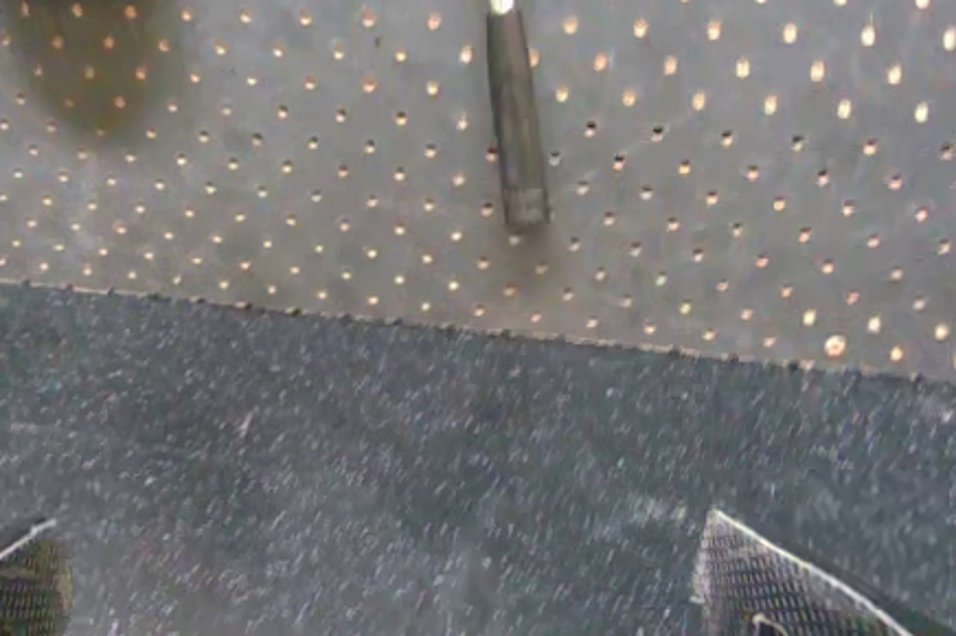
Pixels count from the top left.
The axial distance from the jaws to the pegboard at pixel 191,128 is 24.8cm.
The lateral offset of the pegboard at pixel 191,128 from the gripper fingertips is 9.1cm left.
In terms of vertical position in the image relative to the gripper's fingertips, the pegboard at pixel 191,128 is further up.
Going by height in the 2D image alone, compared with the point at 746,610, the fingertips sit higher.
